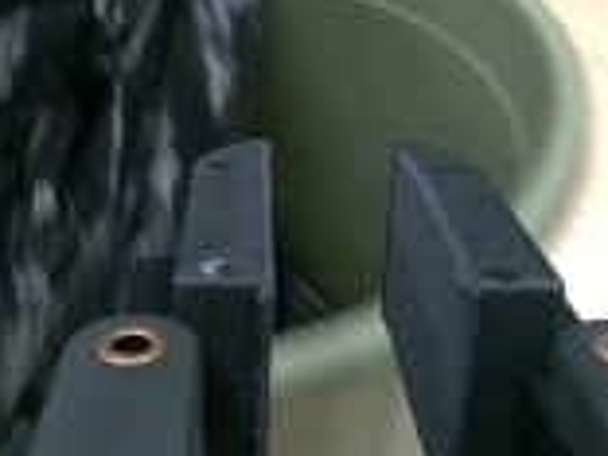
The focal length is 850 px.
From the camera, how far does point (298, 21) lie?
32.0 centimetres

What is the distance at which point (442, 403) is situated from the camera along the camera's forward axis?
0.270ft

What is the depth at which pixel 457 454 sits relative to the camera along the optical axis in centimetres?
7.9

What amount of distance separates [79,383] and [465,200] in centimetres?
4.4

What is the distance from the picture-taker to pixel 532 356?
7.6 centimetres

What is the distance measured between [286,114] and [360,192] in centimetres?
4.4

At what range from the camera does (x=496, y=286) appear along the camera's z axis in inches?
2.92

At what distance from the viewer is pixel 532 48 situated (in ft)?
0.794

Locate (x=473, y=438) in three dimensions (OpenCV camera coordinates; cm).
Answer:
(1.5, 1.9, 7.9)

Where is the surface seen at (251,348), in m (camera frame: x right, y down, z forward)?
(-0.005, 0.011, 0.078)

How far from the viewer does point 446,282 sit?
3.17 inches

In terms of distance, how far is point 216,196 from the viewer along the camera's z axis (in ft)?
0.306

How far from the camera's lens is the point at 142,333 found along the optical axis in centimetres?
7.2

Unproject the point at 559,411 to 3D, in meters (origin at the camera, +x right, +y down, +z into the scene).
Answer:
(0.020, 0.014, 0.070)
